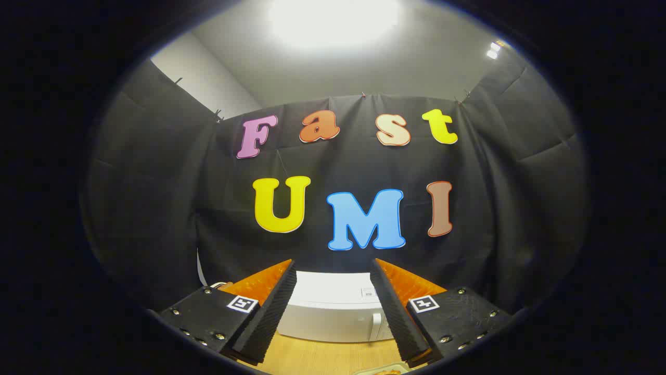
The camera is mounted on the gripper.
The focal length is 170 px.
What's the z-distance of the microwave at pixel (x=333, y=307) from the camera? (in inches) Answer in JSON. -> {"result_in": 13.7}
More than 10 inches between the camera and point (x=457, y=247)? Answer in JSON. -> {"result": true}
What's the spatial distance between point (x=457, y=247) and the microwave at pixel (x=333, y=307)? (in inches) Answer in JSON. -> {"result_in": 25.8}
At what distance from the camera does point (x=393, y=150) appear? (in inches) Answer in JSON. -> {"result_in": 30.0}
Tell me how far it is between point (x=267, y=205) and point (x=393, y=150). (in inches) Answer in JSON. -> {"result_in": 26.4}
Give me the direct distance from point (x=318, y=304) to point (x=312, y=150). (in inches) Answer in JSON. -> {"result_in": 29.3}
